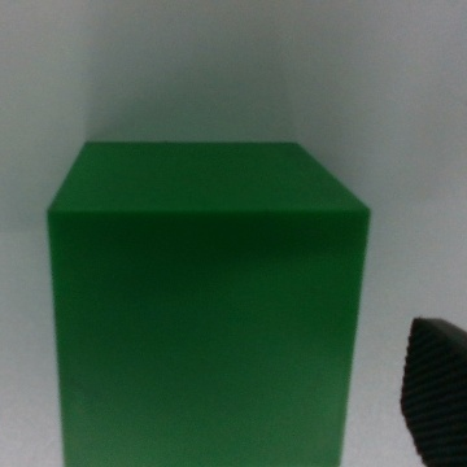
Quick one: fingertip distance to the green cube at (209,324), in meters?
0.014 m, roughly.
